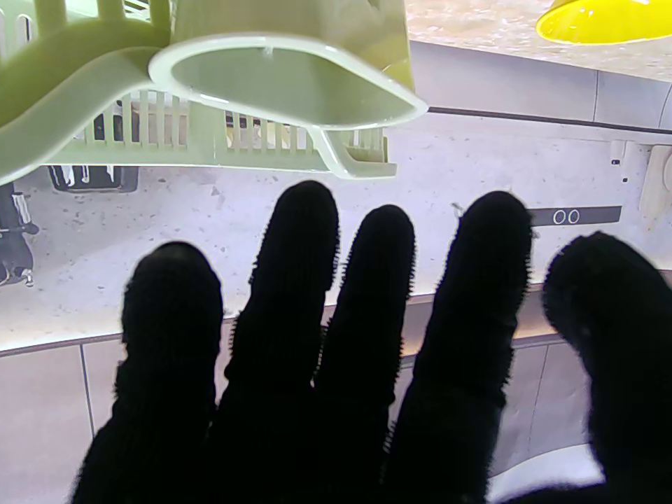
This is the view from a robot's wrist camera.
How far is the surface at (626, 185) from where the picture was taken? Around 0.87 meters
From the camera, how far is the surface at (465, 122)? Around 0.66 meters
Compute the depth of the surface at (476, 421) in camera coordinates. Around 0.08 meters
